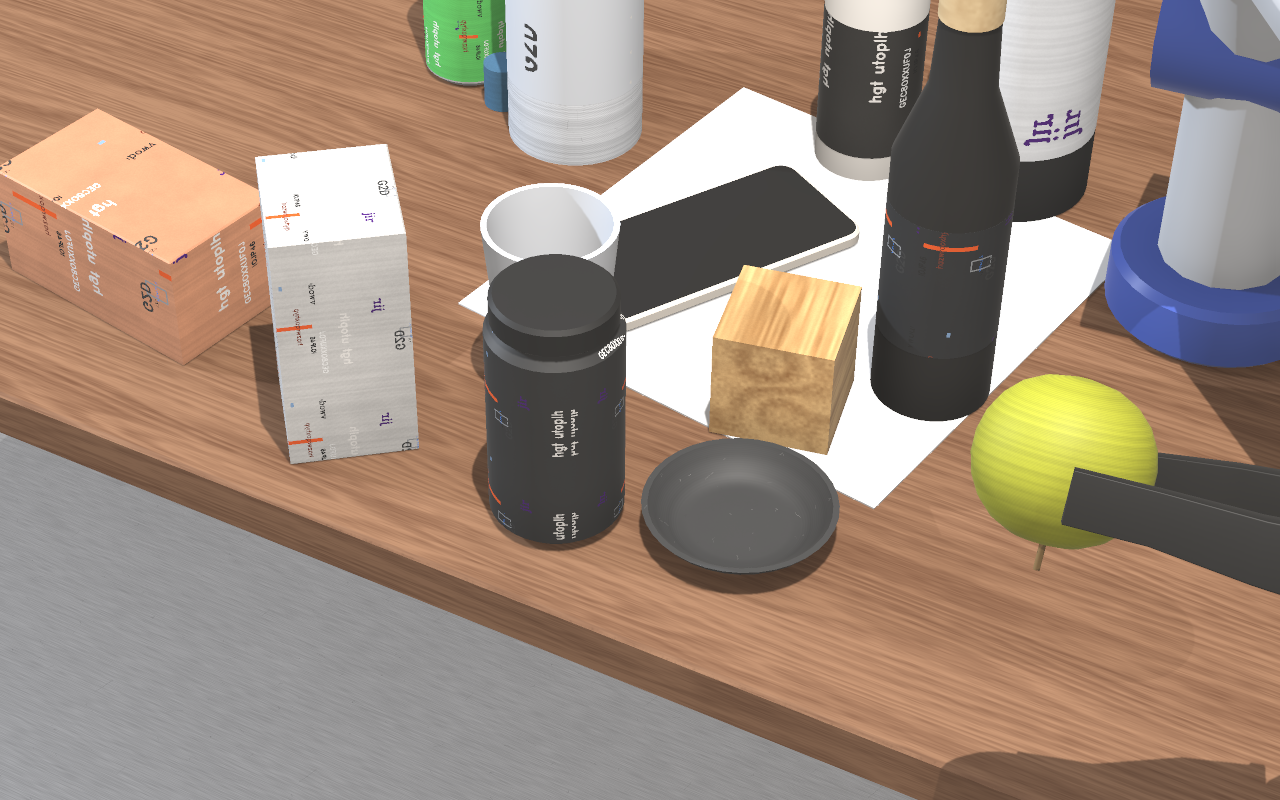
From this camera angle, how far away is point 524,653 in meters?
2.256

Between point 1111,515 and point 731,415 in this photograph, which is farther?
point 731,415

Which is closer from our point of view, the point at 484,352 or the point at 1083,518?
the point at 1083,518

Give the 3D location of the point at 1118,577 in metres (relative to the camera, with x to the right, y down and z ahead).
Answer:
(0.220, 0.082, 1.153)

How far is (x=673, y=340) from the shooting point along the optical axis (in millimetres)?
1280

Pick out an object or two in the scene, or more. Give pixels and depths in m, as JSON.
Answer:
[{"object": "bottle", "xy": [947, 226], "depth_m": 1.157}, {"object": "jar", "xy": [555, 398], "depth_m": 1.100}]

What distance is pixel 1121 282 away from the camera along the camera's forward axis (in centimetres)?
127.7

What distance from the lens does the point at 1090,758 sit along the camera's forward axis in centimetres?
106.8

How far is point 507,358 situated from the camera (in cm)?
109.6

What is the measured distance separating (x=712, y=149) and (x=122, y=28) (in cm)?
37.2

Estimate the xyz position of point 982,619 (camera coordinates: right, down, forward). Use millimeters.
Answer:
(155, 99, 1131)

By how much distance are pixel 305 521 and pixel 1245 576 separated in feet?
1.668

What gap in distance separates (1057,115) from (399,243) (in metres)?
0.386

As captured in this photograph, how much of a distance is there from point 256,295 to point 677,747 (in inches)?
38.68

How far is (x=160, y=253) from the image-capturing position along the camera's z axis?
1.224 m

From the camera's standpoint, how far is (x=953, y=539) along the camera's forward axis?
3.841 ft

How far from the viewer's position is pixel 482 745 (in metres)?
2.171

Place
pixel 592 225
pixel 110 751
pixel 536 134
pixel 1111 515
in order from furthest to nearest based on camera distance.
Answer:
pixel 110 751
pixel 536 134
pixel 592 225
pixel 1111 515
